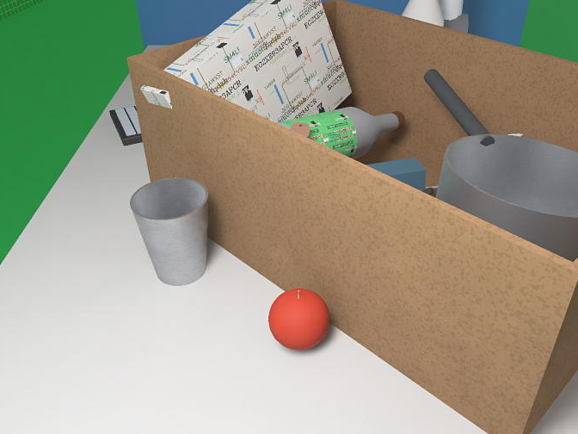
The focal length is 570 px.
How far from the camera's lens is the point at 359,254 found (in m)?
0.570

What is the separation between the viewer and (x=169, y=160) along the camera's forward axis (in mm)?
787

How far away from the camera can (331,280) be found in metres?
0.625

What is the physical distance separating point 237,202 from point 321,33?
320 millimetres

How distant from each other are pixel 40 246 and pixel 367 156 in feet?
1.703

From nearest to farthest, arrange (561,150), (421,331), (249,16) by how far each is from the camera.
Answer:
1. (421,331)
2. (561,150)
3. (249,16)

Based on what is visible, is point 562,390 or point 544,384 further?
point 562,390

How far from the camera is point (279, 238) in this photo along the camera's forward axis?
0.667m

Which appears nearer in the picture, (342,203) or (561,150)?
(342,203)

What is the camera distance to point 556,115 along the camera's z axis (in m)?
0.763

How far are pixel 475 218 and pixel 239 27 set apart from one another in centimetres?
46.4

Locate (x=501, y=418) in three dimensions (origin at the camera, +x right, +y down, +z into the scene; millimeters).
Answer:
(194, 184, 517)

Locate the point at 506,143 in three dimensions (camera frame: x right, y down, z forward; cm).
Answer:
(27.2, -9.2, 70.7)

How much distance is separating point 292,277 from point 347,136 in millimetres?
224

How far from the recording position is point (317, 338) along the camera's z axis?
608 mm

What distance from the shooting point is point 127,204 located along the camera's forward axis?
0.872 metres

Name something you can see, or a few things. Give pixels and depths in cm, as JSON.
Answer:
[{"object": "cup", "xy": [176, 235], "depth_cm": 66.6}]

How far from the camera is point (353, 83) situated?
101.4cm
